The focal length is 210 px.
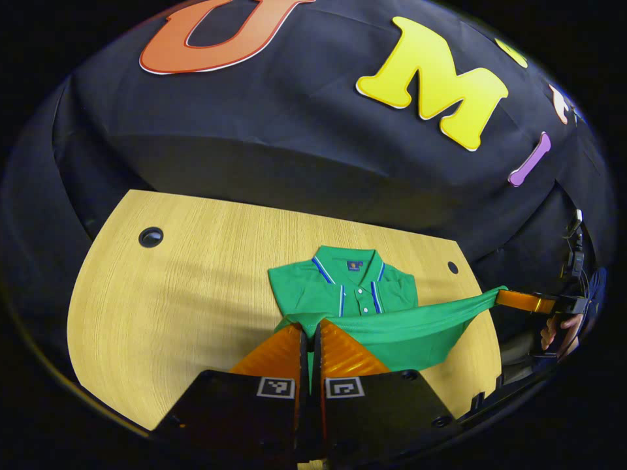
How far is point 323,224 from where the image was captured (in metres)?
0.518

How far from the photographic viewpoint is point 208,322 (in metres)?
0.264

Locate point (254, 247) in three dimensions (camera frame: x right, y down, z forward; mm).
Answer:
(-117, 28, 399)

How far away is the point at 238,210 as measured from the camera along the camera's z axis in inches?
18.11

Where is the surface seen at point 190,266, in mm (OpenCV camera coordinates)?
(-219, 63, 321)

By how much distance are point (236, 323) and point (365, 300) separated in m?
0.241

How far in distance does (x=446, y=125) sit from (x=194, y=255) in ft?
1.954

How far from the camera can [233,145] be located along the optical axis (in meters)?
0.340

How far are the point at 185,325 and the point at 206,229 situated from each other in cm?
22.5

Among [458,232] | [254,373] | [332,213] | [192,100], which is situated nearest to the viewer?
[254,373]

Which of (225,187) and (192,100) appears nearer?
(192,100)

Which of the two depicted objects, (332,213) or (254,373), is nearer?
(254,373)

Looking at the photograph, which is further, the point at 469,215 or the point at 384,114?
the point at 469,215

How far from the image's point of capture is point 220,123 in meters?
0.298

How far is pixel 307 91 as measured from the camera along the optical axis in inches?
10.81

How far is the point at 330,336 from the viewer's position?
11.6 centimetres

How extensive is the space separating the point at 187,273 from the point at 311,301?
225 millimetres

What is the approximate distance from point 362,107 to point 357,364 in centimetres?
40.7

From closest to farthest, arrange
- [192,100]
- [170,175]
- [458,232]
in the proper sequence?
[192,100] → [170,175] → [458,232]

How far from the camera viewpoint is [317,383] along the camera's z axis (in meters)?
0.069

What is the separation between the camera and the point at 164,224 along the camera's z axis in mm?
361

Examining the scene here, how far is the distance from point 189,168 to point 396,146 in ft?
1.438

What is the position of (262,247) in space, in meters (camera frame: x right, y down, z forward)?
(-0.102, 0.027, 0.406)
